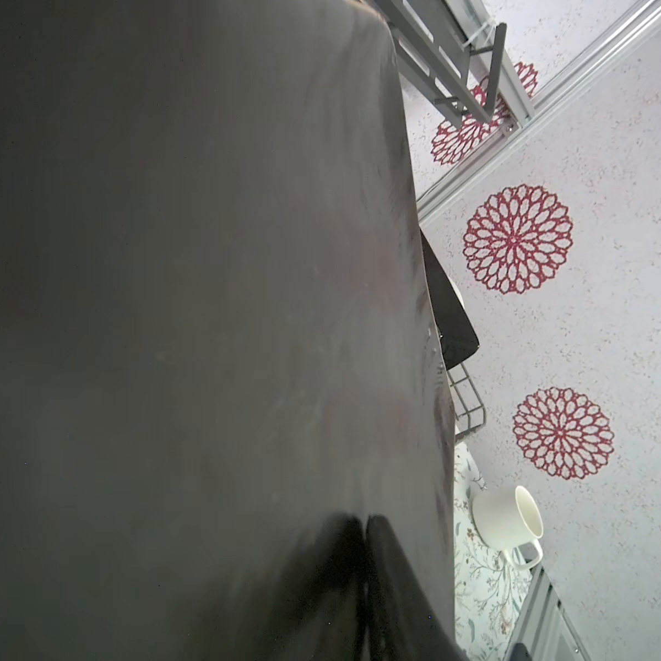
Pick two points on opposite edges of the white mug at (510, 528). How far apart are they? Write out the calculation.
Physical size ~ 11.3 cm
Edges: (479, 533), (542, 524)
Apparent size = sqrt((542 - 479)**2 + (533 - 524)**2) = 64 px
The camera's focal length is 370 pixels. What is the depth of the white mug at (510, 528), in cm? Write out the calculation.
Distance from the camera = focal length * physical size / apparent size = 370 * 11.3 / 64 = 65.3 cm
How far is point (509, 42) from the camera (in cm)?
56.5
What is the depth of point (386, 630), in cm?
5.7
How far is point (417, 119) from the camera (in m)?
0.634
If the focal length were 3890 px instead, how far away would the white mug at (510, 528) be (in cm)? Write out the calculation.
Distance from the camera = focal length * physical size / apparent size = 3890 * 11.3 / 64 = 686.8 cm
